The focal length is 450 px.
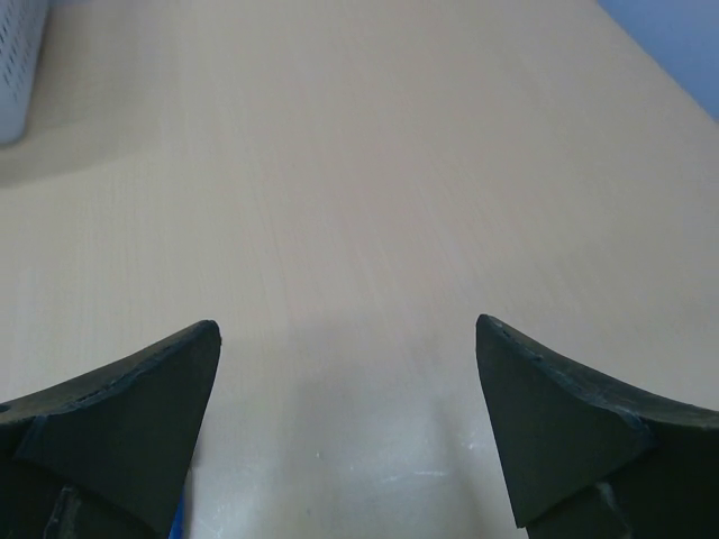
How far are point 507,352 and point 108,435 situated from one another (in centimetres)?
9.5

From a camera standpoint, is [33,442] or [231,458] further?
[231,458]

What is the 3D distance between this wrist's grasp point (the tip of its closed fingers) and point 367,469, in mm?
65

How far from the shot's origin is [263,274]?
22.2 centimetres

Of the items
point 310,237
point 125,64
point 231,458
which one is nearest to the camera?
point 231,458

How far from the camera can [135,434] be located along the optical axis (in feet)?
0.314

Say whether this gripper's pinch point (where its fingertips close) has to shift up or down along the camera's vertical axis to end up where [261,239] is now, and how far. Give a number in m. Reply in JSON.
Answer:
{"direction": "up", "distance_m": 0.037}

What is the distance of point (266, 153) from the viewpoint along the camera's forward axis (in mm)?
265

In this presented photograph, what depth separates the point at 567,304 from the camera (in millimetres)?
207

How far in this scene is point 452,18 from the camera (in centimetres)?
33.0

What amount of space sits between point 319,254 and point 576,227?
13.4cm

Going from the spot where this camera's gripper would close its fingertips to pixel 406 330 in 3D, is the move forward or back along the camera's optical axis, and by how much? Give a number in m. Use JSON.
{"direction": "forward", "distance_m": 0.055}

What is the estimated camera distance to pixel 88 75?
311 mm

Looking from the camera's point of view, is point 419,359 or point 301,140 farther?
point 301,140

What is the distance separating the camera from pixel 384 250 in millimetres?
226

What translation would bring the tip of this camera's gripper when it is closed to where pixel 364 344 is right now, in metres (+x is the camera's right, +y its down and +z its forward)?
(0.007, 0.013, 0.053)

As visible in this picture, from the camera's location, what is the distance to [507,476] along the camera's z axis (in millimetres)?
120

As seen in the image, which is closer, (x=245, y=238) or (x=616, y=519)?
(x=616, y=519)

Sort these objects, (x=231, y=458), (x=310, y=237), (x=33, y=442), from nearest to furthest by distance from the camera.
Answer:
(x=33, y=442), (x=231, y=458), (x=310, y=237)

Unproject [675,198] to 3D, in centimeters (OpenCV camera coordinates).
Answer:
(16.9, -4.0, 23.6)

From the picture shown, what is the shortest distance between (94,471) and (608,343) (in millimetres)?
197

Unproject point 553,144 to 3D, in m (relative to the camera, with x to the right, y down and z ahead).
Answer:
(0.113, -0.076, 0.260)

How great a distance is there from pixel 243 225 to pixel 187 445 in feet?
0.452

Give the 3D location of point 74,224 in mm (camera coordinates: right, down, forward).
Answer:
(-159, -27, 244)

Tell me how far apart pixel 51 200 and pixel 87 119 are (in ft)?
0.222

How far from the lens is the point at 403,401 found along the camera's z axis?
0.188 metres

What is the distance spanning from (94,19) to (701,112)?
43.9cm
